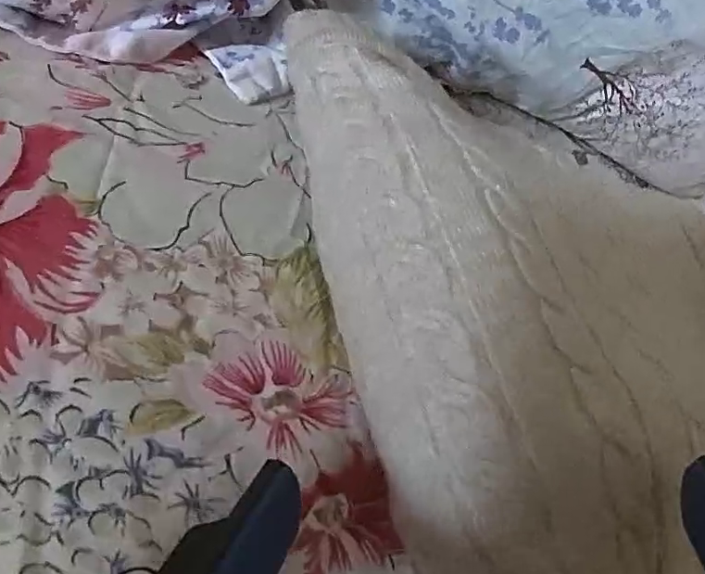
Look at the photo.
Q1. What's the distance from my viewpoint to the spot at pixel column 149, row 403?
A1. Roughly 121 millimetres.

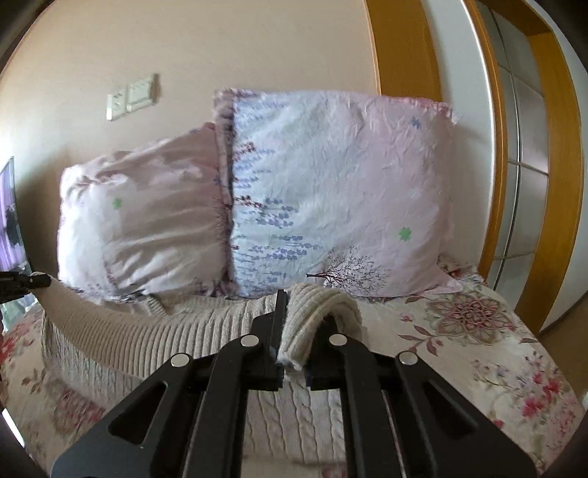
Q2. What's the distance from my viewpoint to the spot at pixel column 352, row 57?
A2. Roughly 367 millimetres.

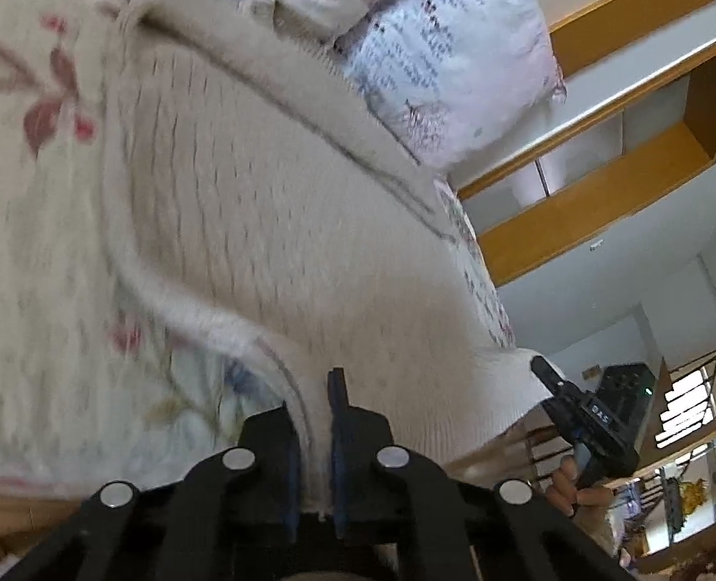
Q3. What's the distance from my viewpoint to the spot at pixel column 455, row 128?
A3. Roughly 644 millimetres.

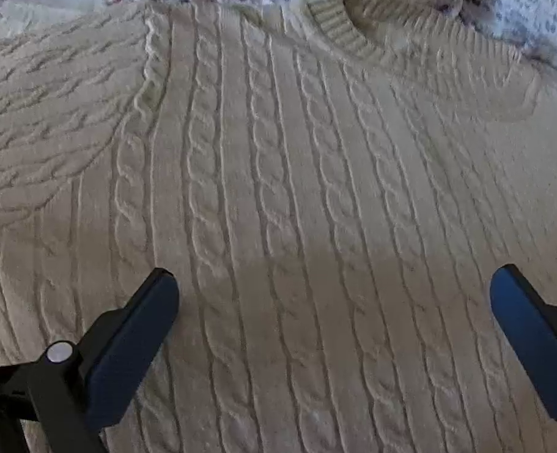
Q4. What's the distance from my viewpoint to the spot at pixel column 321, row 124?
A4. Roughly 180 millimetres.

